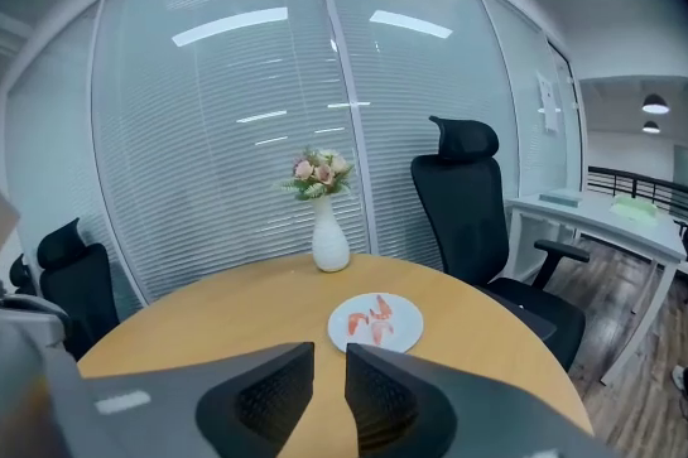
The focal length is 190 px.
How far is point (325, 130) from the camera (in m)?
0.624
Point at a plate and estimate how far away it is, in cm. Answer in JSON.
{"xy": [408, 336], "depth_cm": 25.4}
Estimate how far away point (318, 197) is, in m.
0.443
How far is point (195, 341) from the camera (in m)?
0.323
